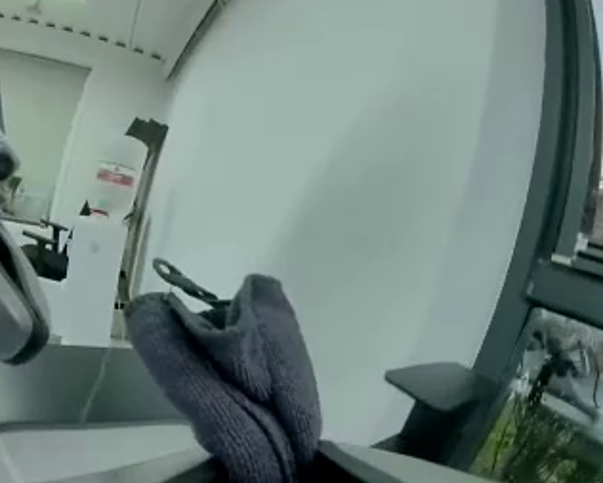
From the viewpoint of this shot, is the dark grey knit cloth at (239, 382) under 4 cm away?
no

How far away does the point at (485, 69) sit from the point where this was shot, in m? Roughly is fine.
0.30 m from the camera.

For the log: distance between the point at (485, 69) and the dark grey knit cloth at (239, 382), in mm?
I'd say 412 mm.

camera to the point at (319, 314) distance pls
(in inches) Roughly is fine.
Approximately 16 in.

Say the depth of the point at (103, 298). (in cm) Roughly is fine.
Roughly 137 cm.

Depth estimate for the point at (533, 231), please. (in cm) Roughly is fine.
It's 40 cm away.

